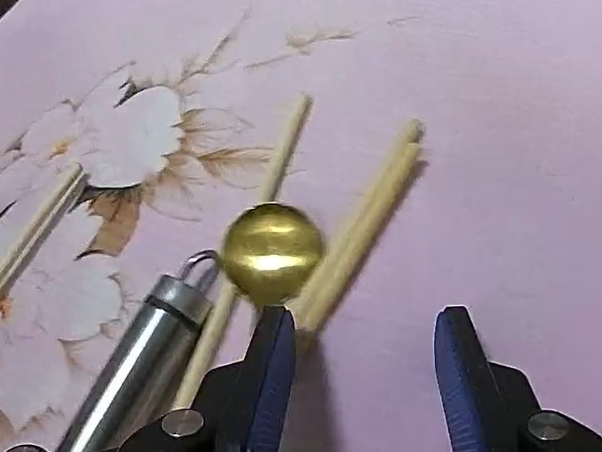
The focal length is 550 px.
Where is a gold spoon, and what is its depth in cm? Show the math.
Position in the image: (272, 252)
Edges: (236, 287), (308, 215)
Size in the image = sqrt((308 - 236)**2 + (287 - 215)**2) = 102 px
True size ~ 2.8 cm
Depth = focal length * true size / size in the image = 550 * 2.8 / 102 = 15.1 cm
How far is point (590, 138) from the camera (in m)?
0.155
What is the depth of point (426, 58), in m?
0.194
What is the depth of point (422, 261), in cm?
14.3
